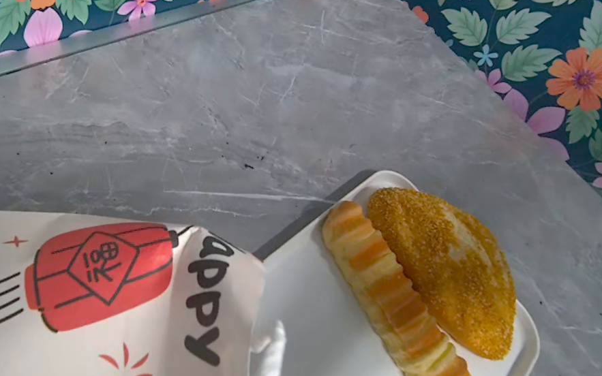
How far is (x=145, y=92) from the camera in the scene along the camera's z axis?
0.449 meters

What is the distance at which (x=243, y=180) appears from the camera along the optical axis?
0.454m

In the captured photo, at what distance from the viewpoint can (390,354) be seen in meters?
0.430

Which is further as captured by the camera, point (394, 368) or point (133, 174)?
point (394, 368)

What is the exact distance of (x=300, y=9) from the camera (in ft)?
2.124

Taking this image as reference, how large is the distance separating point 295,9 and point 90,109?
1.125 ft

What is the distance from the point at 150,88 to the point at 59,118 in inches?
3.94

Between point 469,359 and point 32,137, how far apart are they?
0.446m

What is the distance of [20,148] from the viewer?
0.359 m

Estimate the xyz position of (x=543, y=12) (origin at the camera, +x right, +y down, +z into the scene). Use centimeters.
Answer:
(34.1, -24.2, 73.5)

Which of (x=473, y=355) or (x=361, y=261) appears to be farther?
(x=473, y=355)

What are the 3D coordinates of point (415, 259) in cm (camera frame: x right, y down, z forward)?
(9.9, 6.1, 45.5)

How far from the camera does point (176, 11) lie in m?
0.551

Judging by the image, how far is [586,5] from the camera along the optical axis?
704 millimetres

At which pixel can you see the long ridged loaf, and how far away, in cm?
(401, 318), 42.3 cm

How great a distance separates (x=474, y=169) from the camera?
63.3 cm

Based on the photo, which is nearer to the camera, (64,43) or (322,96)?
(64,43)

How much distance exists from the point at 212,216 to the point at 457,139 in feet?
1.231
